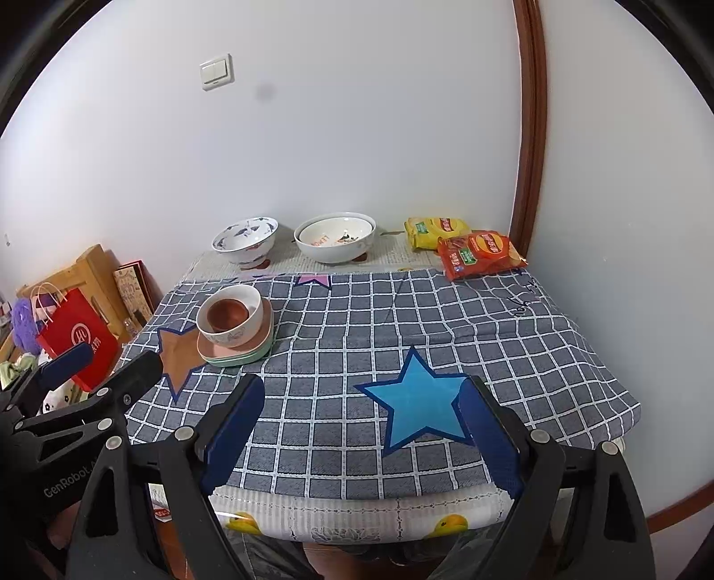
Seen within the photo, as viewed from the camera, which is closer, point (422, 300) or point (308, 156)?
point (422, 300)

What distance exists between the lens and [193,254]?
768 millimetres

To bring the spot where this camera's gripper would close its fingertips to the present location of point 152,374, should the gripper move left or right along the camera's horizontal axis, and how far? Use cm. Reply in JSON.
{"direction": "left", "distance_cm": 11.5}

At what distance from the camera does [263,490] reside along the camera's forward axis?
0.264 m

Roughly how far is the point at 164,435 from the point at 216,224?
61.2 cm

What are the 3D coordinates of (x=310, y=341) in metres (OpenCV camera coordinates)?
(-0.085, 0.061, 0.439)

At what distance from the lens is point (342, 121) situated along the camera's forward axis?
0.565 meters

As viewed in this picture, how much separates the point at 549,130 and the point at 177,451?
85.1 centimetres

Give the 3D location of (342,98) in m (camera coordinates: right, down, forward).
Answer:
(-0.049, -0.493, 0.525)

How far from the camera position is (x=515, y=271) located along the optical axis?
56.8 cm

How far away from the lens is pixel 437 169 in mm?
650

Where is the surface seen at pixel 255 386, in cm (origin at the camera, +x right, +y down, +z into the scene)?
(-4.5, 3.5, 10.6)

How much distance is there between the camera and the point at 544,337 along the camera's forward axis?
41.3 cm

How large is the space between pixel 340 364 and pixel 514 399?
10.58 inches

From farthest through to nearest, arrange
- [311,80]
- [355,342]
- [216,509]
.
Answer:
1. [311,80]
2. [355,342]
3. [216,509]

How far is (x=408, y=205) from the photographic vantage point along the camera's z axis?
715 mm

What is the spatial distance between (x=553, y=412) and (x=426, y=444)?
19.7 cm

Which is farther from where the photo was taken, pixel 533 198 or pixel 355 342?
pixel 533 198

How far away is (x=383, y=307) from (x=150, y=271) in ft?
2.869

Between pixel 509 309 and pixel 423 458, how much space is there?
1.064 feet

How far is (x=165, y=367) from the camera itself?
16.18 inches

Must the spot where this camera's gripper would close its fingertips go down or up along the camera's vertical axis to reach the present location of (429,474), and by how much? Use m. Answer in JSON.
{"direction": "down", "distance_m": 0.167}

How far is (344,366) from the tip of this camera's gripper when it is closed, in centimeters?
29.2

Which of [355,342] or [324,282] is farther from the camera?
[324,282]

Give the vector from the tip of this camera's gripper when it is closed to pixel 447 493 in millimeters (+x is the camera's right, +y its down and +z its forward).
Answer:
(98, 185, 127)

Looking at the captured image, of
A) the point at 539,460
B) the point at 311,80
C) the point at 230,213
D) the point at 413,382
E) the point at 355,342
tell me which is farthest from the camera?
the point at 230,213

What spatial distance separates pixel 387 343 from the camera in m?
0.430
